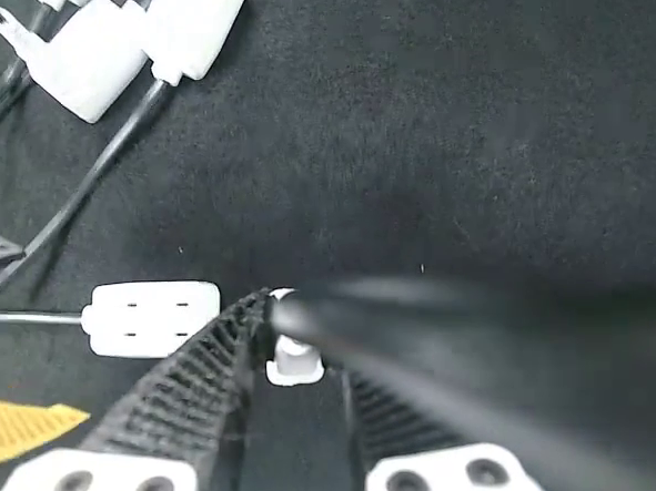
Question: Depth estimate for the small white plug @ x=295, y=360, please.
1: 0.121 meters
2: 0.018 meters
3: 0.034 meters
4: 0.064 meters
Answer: 1: 0.121 meters

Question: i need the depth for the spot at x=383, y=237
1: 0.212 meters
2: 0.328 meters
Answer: 1: 0.212 meters

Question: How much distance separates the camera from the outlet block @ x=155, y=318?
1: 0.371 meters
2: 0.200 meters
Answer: 2: 0.200 meters

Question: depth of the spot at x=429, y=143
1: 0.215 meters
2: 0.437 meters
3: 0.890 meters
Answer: 1: 0.215 meters

